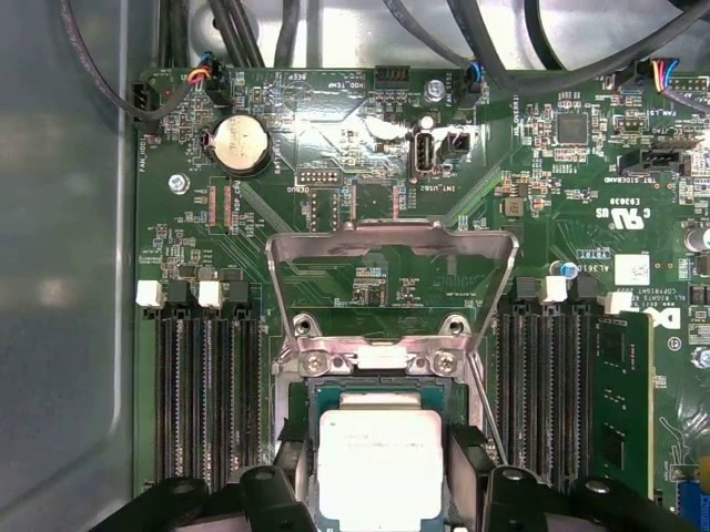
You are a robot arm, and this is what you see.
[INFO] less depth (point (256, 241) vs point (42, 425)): point (42, 425)
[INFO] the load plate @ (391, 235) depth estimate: 16.3cm
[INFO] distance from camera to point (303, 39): 18.0cm
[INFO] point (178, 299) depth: 14.5cm
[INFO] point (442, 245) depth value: 16.3cm
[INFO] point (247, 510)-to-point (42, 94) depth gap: 2.5cm
